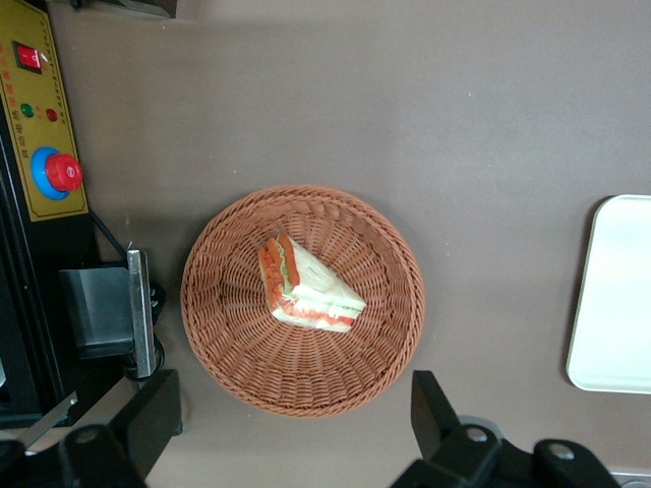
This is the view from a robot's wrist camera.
Query: Report the point-to-point distance between the spot at (596, 347) and the spot at (131, 54). Answer in inches. Digits only.
Result: 27.8
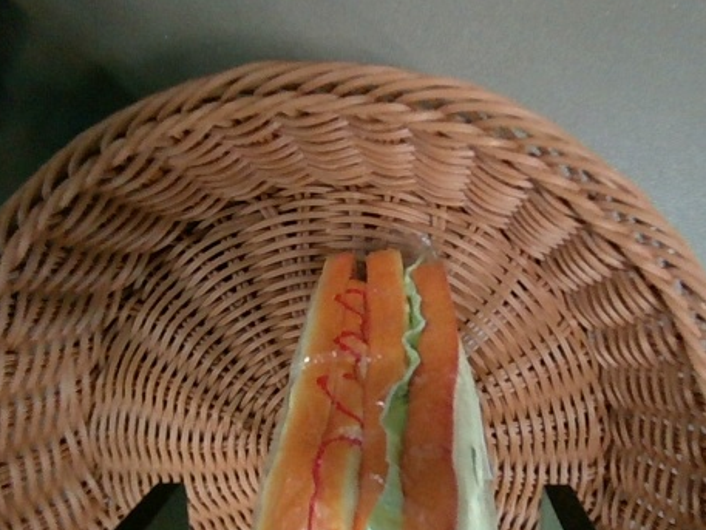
Query: Report the point-to-point distance between the spot at (195, 50) and the spot at (515, 385). Answer in inches. Digits only.
Result: 7.1
